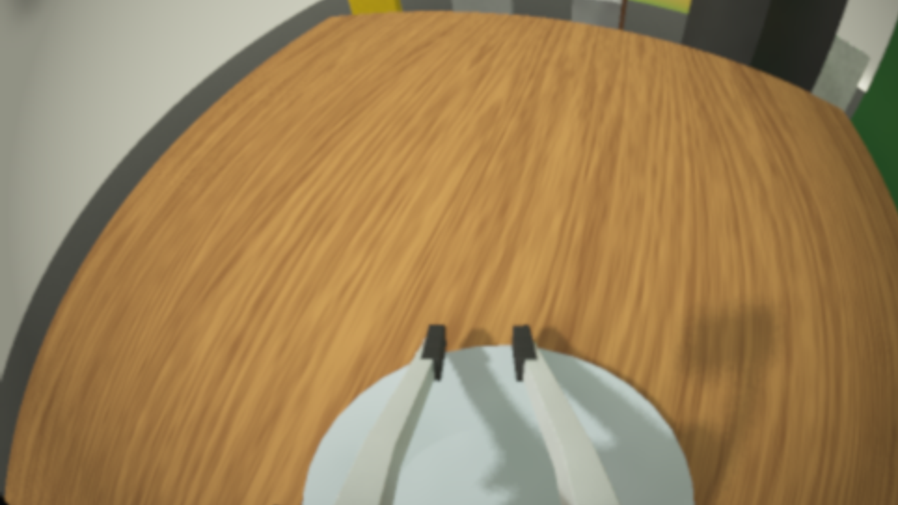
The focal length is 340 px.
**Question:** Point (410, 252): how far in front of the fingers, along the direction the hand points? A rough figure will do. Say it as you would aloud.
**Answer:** three inches

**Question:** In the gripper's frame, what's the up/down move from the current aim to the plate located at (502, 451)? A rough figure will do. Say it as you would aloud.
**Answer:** two inches down

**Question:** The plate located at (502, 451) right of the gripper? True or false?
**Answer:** true

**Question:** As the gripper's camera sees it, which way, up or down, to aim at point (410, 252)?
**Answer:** up

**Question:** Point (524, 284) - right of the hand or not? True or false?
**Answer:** true

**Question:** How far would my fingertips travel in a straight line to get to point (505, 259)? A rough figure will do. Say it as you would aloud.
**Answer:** three inches

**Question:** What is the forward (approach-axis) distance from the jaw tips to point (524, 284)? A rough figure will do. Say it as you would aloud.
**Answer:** two inches

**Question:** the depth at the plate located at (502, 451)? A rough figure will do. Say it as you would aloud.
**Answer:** six inches

